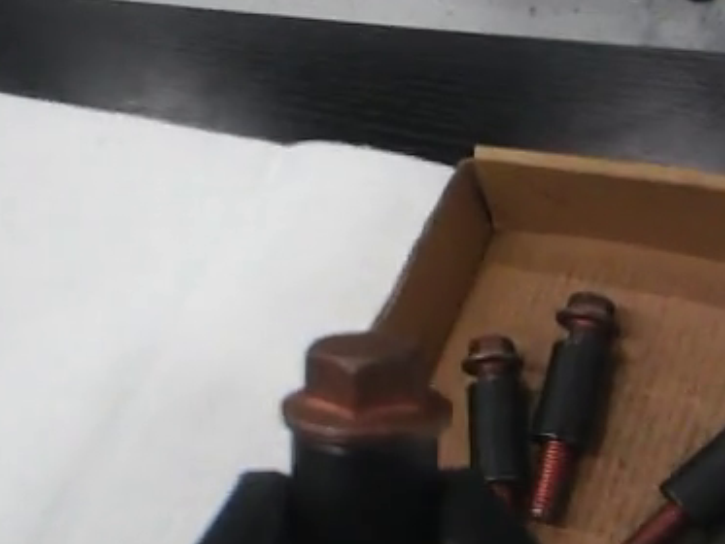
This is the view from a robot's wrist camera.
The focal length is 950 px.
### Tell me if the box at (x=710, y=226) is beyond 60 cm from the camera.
no

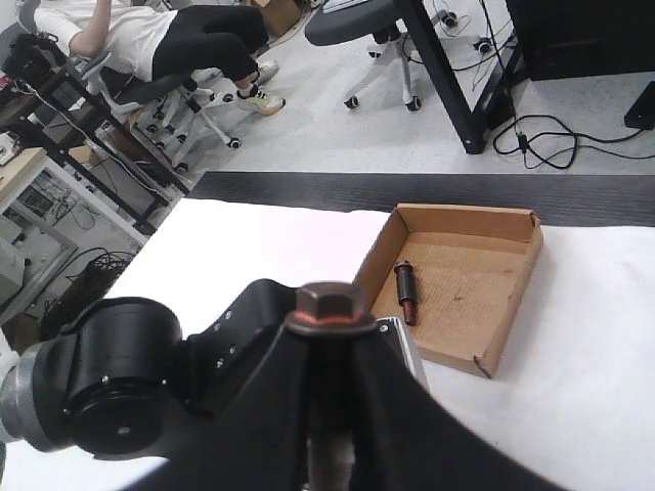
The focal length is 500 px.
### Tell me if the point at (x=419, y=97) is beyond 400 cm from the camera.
no

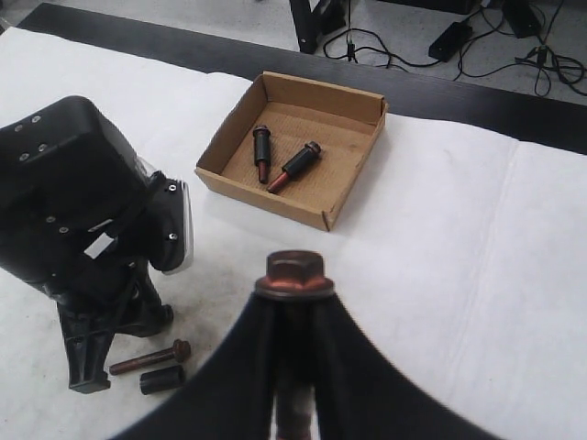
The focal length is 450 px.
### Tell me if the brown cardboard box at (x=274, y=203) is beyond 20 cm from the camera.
yes

